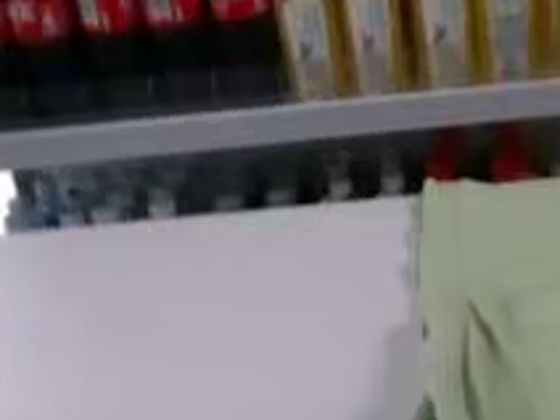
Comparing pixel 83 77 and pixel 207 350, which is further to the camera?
pixel 83 77

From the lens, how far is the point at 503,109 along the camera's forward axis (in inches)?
37.06

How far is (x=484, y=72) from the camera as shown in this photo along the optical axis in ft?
3.155

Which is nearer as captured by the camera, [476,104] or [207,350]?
[207,350]

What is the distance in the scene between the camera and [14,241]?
18.67 inches

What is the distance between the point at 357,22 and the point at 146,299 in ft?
2.083

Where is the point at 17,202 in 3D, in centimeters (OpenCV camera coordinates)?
(-35.6, -0.7, 128.7)

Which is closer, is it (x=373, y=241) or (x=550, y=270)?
(x=550, y=270)

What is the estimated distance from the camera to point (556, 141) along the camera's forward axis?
1159mm

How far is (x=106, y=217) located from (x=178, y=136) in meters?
0.191

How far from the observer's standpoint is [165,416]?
11.62 inches

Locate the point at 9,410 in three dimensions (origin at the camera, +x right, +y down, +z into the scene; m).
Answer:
(-0.093, 0.070, 0.315)

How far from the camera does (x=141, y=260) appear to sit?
1.395 feet

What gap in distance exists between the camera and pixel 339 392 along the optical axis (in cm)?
29.0

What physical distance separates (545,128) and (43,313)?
3.001ft

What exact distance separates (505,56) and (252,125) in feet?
0.936

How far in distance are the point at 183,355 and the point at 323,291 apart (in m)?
0.064

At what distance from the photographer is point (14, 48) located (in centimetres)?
102.0

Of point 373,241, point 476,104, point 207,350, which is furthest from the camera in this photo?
point 476,104

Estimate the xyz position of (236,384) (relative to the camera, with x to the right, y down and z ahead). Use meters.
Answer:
(-0.014, 0.061, 0.305)

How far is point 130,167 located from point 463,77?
508mm

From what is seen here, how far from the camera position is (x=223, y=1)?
0.969 m

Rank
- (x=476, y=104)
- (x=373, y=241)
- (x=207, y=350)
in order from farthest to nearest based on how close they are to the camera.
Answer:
(x=476, y=104) → (x=373, y=241) → (x=207, y=350)
